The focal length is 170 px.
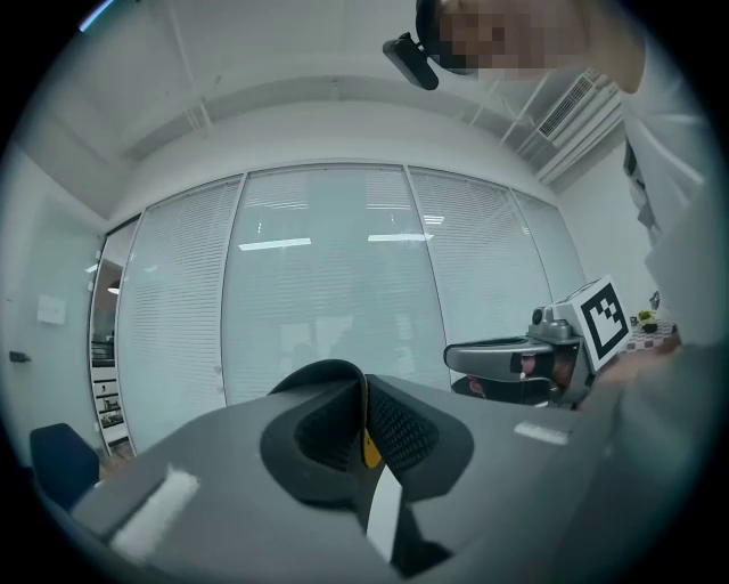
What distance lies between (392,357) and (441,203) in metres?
0.996

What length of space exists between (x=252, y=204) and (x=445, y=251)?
1.168 m

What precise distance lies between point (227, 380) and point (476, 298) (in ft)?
4.393

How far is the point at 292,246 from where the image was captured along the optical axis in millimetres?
813

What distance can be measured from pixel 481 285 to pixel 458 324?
29.2 cm

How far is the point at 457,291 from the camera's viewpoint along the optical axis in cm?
85.8

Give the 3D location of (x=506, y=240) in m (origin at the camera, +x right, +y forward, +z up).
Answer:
(1.028, 1.021, 0.367)

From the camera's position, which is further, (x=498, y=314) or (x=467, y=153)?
(x=467, y=153)

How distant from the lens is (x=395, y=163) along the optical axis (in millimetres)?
1049

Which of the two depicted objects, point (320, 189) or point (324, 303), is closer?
point (324, 303)

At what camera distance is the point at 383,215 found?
92.6 centimetres

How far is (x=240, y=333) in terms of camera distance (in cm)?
67.7

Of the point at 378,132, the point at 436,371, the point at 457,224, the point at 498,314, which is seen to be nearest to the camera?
the point at 436,371

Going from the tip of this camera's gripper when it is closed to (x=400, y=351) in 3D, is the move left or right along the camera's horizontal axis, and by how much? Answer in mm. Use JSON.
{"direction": "right", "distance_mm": 150}

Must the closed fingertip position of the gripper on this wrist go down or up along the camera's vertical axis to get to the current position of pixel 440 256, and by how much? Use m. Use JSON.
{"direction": "up", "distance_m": 0.244}

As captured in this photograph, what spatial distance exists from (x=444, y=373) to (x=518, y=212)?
4.982ft

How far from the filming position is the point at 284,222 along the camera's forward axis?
2.764 feet

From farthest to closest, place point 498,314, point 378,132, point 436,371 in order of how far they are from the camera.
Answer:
point 378,132
point 498,314
point 436,371

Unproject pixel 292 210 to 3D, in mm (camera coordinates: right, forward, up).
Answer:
(-411, 868, 448)

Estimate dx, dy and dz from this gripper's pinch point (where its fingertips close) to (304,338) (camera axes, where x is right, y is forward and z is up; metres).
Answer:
(-0.275, 0.604, -0.157)

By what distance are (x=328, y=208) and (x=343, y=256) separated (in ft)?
1.030

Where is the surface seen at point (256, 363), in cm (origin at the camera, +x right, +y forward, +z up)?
(-48.4, 65.6, -32.6)

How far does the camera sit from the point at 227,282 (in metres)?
0.723

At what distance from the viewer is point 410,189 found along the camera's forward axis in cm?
100.6

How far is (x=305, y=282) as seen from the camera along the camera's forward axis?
777 millimetres

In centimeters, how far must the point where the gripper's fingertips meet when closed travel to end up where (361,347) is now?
65.6

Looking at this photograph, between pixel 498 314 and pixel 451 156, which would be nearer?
pixel 498 314
